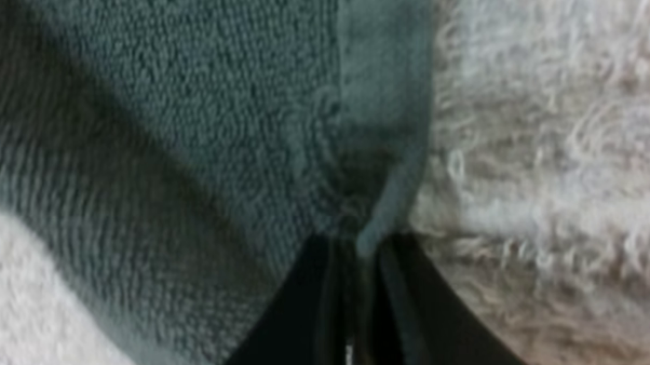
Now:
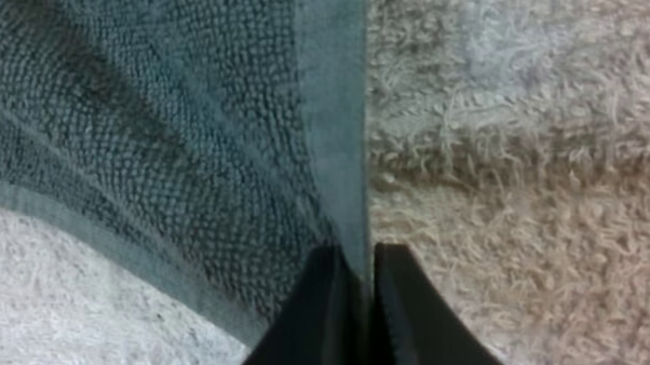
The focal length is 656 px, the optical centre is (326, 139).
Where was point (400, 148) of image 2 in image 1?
[608, 249]
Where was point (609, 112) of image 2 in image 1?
out of view
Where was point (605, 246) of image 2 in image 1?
out of view
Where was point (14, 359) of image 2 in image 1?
out of view
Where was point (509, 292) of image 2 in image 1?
out of view
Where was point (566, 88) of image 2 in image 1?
out of view
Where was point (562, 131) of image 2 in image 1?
out of view
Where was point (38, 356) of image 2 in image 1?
out of view
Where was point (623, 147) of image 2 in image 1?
out of view
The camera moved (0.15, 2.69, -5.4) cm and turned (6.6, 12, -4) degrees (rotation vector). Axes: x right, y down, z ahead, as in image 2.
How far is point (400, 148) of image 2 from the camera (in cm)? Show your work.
Match in image 1: (608, 249)
Lens distortion: small
With the camera's turn undone = (608, 249) rotated by (-6.6, -12, 4) degrees = (451, 333)
Parallax in y = 333 − 148 = 185 px
Pixels from centre = 333 − 139 = 194 px
Depth = (focal length × move down − pixels from centre × move ahead) / parallax = (656 × 2.69 − 194 × (-5.4)) / 185 = (1764.64 − (-1047.6)) / 185 = 2812.24 / 185 = 15.2 cm
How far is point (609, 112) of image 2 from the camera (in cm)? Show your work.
Match in image 1: out of view, so can't triangulate
Estimated depth ≈ 13.7 cm
